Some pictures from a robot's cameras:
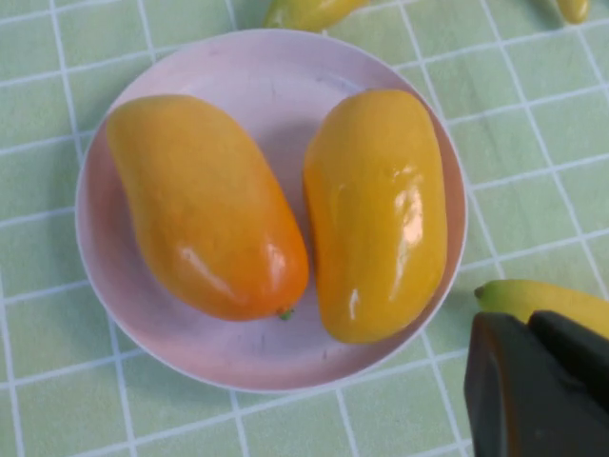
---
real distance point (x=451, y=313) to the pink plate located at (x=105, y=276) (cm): 17.1
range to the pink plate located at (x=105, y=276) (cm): 27.3
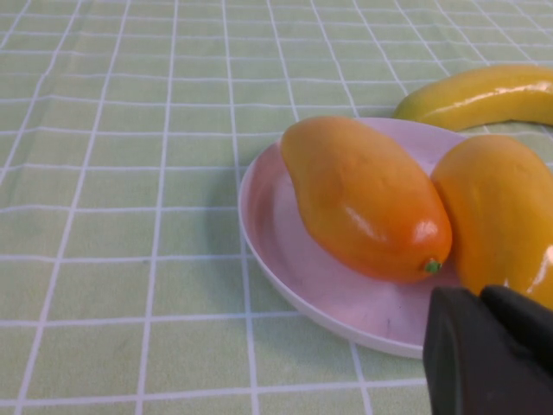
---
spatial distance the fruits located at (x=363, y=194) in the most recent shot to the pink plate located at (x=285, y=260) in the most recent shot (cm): 6.6
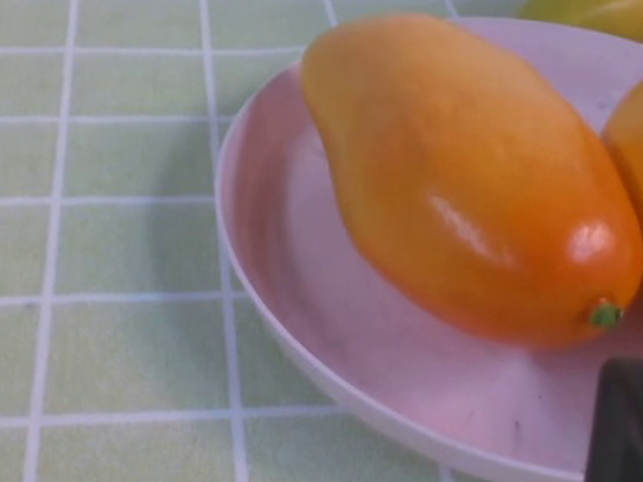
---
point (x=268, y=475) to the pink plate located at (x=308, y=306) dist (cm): 5.3
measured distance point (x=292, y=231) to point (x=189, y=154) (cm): 4.9
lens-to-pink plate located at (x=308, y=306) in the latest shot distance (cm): 28.5
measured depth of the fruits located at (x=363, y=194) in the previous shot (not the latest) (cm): 24.1
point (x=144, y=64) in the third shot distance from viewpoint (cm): 36.6
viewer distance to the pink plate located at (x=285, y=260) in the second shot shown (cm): 28.6
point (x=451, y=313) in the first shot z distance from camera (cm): 29.1
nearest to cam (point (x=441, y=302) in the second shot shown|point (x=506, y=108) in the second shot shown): point (x=441, y=302) in the second shot shown
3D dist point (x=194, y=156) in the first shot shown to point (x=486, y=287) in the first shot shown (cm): 15.1
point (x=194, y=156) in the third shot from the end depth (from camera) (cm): 24.3
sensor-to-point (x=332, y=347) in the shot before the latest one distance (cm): 25.0
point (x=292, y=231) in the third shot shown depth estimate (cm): 30.7
